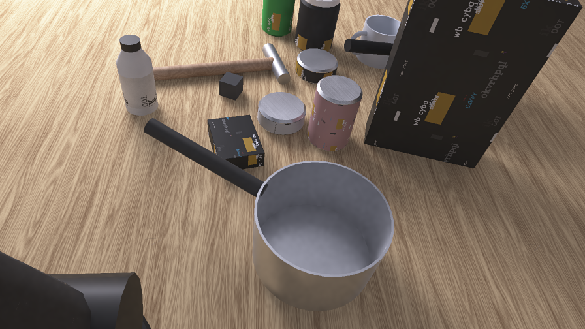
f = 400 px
how far away is the cube @ x=231, y=85 from the camera in this shot
Give it in mm. Tell me briefly.
Roughly 736 millimeters from the viewpoint.
Could you estimate how far the pot @ x=305, y=225 is from the camera, in mm? Tell me briefly.
Roughly 581 millimeters.
Guess how far the can @ x=315, y=65 is from the lens. Give it in mm. Answer in a sentence.
The can @ x=315, y=65 sits about 807 millimeters away.
Give me the range from the camera to the point at x=353, y=226. Give it in mm. Tell me briefly.
Around 590 millimeters.
Estimate the distance between the camera and the box @ x=236, y=141. Give it in mm. Tell me briefly.
Roughly 642 millimeters from the viewpoint.
How far away from the viewer does the point at x=27, y=65 sit, in mm? Tell me briefly.
752 millimeters from the camera.
